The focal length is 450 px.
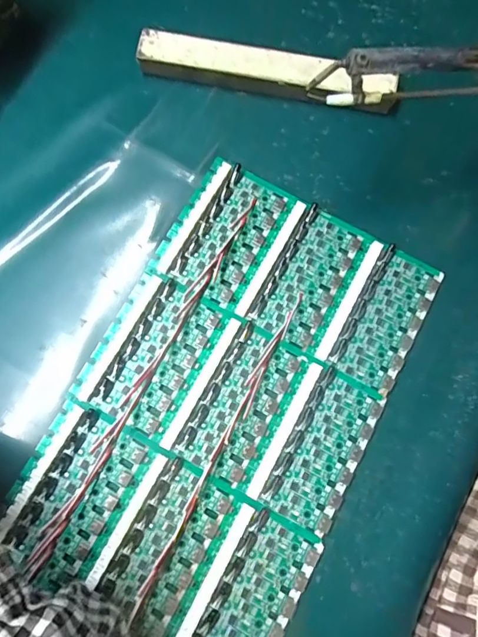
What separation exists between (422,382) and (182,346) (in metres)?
0.17

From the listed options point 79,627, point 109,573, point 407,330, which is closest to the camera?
point 79,627

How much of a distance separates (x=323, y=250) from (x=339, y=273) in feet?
0.07

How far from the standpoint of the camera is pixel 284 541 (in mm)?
282

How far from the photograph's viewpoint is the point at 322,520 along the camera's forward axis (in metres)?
0.28

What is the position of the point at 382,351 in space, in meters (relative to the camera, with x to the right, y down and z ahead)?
(0.100, 0.023, 0.312)

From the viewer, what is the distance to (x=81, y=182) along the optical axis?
33.3 centimetres

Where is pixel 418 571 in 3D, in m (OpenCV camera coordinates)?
(0.114, 0.161, 0.282)

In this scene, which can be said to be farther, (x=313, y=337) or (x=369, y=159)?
(x=369, y=159)

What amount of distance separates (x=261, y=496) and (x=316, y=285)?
0.487 feet

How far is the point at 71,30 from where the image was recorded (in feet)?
1.25

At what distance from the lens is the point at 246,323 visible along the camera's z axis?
30.9 centimetres

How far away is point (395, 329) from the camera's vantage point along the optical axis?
31.6cm

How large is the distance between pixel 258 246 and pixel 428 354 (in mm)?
143

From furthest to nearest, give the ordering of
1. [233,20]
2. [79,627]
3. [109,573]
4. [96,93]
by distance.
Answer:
[233,20], [96,93], [109,573], [79,627]

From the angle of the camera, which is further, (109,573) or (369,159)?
(369,159)

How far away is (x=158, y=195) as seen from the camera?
0.33 m

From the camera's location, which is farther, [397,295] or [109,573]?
[397,295]

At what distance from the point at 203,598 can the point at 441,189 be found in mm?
333

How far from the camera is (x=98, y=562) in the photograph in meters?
0.27

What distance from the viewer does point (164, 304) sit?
313 mm

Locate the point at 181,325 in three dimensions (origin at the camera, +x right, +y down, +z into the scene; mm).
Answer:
(-40, 5, 311)

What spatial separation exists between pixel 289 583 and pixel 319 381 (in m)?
0.13
